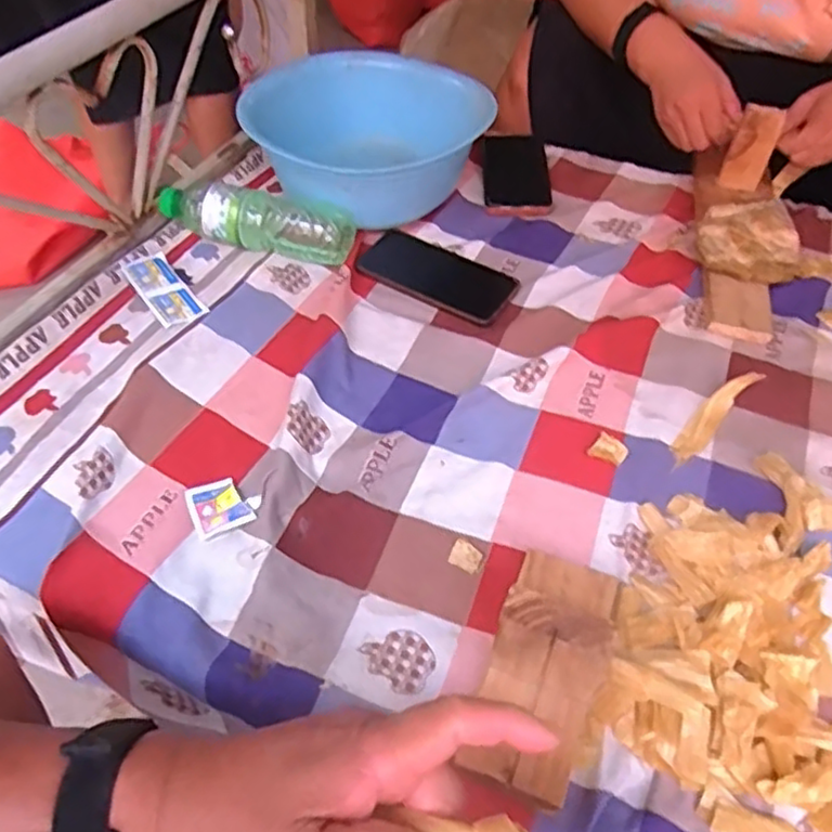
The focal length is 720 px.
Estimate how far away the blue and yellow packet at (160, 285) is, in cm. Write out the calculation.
Edges: (138, 258), (190, 323)
True size across the line of sight: about 8.6 cm
Apparent size = sqrt((190 - 138)^2 + (323 - 258)^2) = 83 px
Depth = focal length * true size / apparent size = 720 * 8.6 / 83 = 74.6 cm
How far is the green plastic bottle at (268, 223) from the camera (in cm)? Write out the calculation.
Edges: (156, 196), (353, 246)
True size across the line of sight: about 22.3 cm
Apparent size = sqrt((353 - 156)^2 + (246 - 196)^2) = 203 px
Depth = focal length * true size / apparent size = 720 * 22.3 / 203 = 79.1 cm
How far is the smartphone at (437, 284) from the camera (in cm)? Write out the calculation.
Edges: (369, 246), (506, 305)
True size across the line of sight: about 16.1 cm
Apparent size = sqrt((506 - 369)^2 + (305 - 246)^2) = 149 px
Depth = focal length * true size / apparent size = 720 * 16.1 / 149 = 77.8 cm
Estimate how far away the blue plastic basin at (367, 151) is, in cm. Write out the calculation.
Edges: (235, 112), (497, 112)
True size across the line of sight: about 31.7 cm
Apparent size = 497 - 235 = 262 px
Depth = focal length * true size / apparent size = 720 * 31.7 / 262 = 87.1 cm
